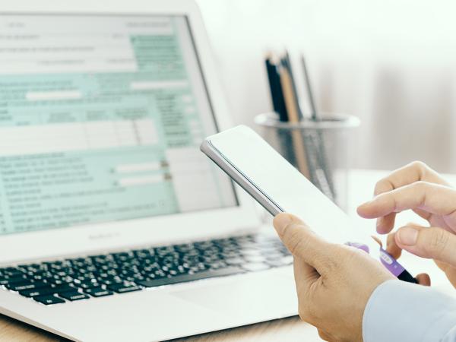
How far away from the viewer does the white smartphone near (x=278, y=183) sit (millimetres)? 666
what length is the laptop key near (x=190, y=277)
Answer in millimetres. 79
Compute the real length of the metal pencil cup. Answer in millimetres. 98
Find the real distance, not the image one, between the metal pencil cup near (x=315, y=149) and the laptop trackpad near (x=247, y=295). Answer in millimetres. 274
